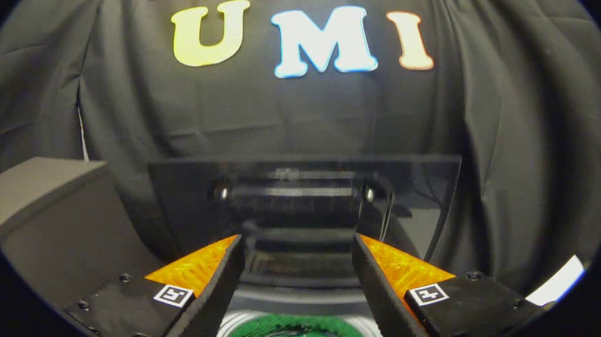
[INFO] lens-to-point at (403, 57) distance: 667 millimeters
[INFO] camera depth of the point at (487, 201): 562 millimeters
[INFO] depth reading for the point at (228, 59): 671 millimeters
